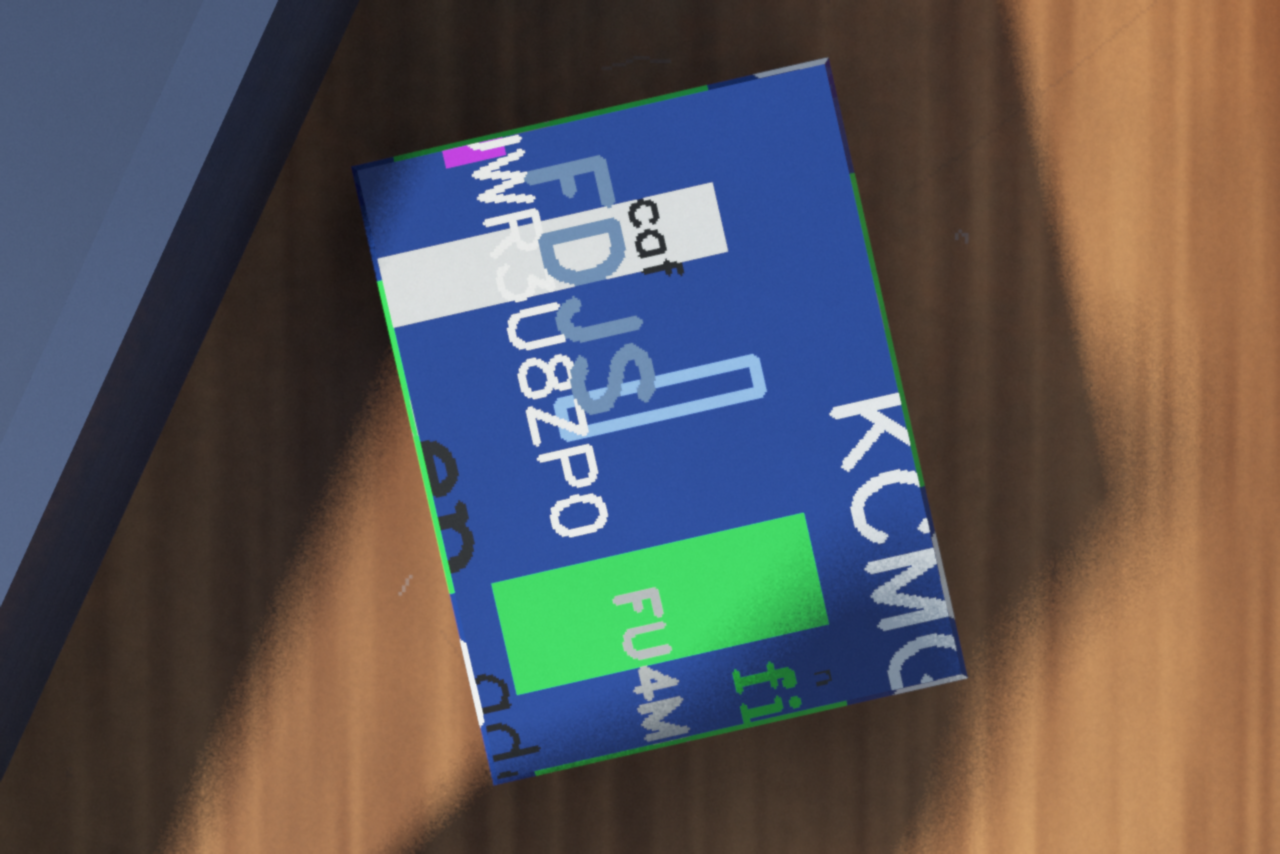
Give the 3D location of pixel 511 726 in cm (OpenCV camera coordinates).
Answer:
(-1.8, 4.2, 44.1)

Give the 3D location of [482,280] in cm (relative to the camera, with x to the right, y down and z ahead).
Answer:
(-2.2, -2.0, 43.8)

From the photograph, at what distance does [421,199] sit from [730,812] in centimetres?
10.4

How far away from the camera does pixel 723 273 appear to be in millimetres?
438

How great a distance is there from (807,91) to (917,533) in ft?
0.208

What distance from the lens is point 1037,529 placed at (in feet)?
1.532

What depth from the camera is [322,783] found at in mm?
468

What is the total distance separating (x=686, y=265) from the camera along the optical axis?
0.438 metres

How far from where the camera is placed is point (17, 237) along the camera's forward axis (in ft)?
1.517

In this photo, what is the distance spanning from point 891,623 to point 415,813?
8.0cm

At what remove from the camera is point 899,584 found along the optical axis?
17.32 inches

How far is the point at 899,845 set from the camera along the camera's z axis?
469mm

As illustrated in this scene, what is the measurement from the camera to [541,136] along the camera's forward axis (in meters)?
0.438

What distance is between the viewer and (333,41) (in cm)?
45.6

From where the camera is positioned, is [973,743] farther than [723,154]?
Yes

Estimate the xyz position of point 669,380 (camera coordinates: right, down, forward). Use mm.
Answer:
(4, -6, 439)

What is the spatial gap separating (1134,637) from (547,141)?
116mm

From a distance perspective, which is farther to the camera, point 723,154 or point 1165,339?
point 1165,339

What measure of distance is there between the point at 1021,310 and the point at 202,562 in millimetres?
127

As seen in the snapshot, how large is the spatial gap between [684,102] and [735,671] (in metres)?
0.080

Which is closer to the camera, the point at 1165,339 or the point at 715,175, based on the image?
the point at 715,175
